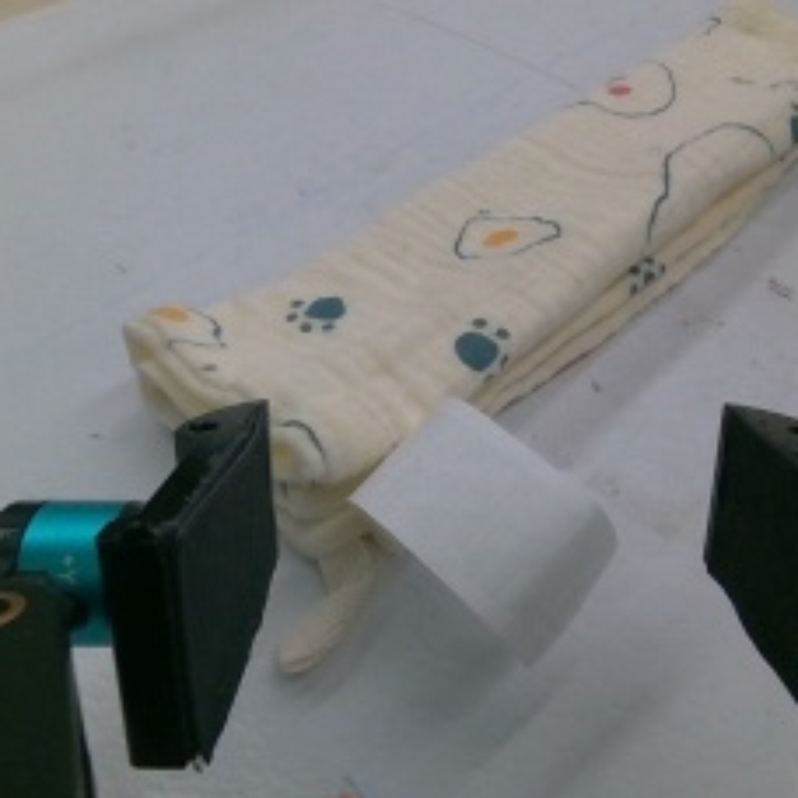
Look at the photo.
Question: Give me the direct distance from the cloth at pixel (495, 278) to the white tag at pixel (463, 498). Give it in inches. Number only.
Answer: 2.8

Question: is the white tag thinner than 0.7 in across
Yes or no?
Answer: No.

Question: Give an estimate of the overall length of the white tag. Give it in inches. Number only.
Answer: 1.7

